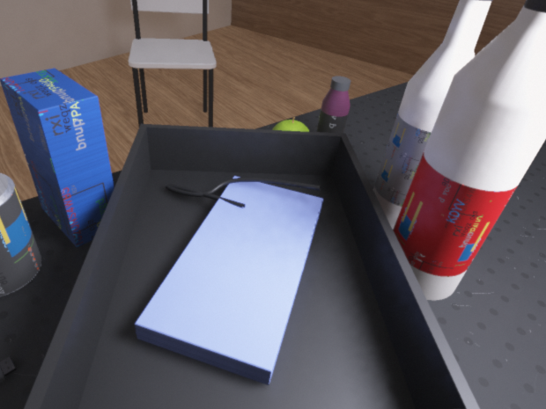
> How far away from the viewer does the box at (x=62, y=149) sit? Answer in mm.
roughly 369 millimeters
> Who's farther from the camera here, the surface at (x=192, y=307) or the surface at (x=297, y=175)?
the surface at (x=297, y=175)
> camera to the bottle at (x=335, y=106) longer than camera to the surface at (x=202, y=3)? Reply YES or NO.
NO
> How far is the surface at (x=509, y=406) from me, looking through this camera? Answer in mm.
roughly 357 millimeters
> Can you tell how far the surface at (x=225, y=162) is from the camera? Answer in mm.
roughly 577 millimeters
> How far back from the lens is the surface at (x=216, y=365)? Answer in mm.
roughly 349 millimeters
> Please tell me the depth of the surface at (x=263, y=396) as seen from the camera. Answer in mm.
roughly 336 millimeters
